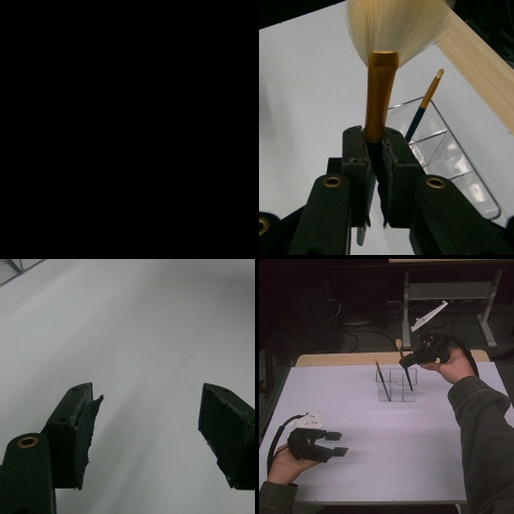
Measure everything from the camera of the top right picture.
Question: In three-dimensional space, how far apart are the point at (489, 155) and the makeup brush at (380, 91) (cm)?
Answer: ~29.3 centimeters

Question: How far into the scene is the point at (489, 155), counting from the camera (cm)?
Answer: ~33.8 centimeters

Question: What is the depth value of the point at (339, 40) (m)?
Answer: ~0.437 meters

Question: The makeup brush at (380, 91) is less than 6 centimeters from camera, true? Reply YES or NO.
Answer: NO

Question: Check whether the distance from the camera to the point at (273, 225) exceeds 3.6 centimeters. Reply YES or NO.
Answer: YES

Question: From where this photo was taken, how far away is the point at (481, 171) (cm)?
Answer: ~32.7 centimeters

